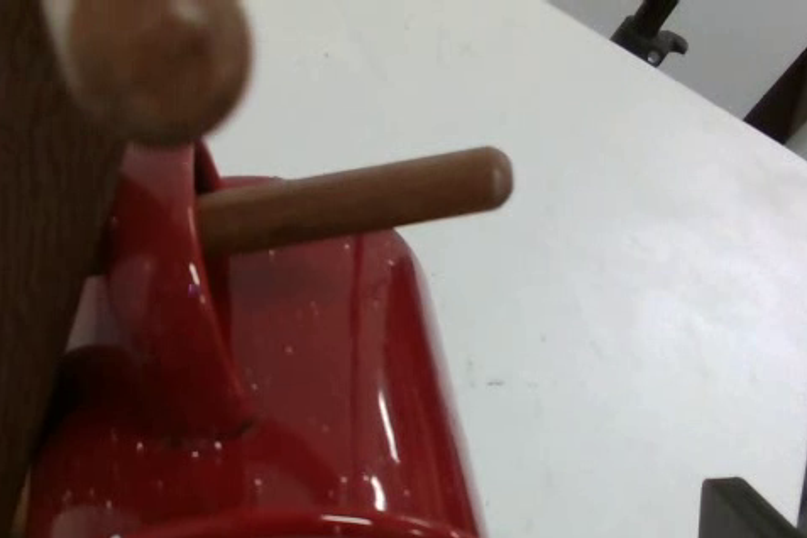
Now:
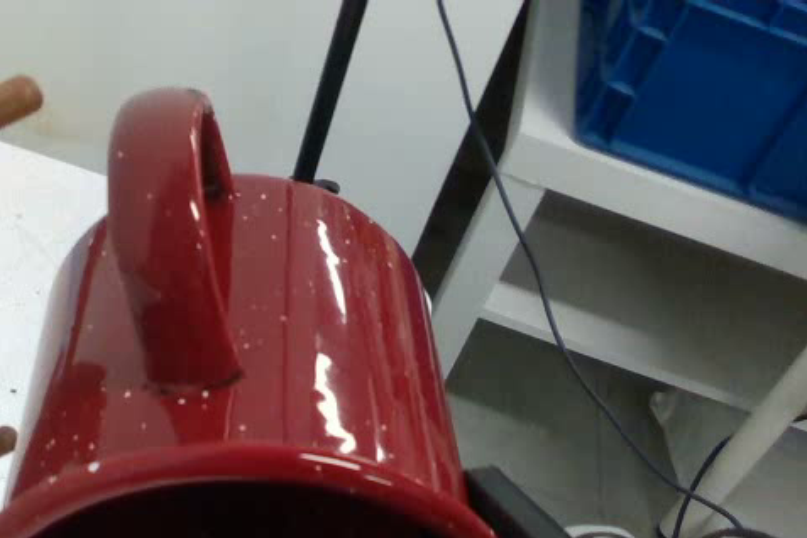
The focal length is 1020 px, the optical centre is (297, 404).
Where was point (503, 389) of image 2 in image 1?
hidden
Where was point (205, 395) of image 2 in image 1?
moved
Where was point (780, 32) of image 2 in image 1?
out of view
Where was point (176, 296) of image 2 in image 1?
moved
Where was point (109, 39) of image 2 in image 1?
out of view
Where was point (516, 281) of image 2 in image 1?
hidden
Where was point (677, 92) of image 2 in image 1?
out of view
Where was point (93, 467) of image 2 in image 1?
moved
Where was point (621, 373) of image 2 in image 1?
out of view
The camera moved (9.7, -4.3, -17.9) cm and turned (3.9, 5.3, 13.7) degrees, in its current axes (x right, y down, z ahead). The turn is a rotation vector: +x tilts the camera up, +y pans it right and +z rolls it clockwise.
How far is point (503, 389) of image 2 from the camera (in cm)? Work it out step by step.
Same point in image 1: hidden, so can't triangulate
Estimated depth ≈ 150.6 cm
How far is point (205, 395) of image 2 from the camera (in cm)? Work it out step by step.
Same point in image 1: it moved, so can't triangulate
Estimated depth ≈ 14.6 cm
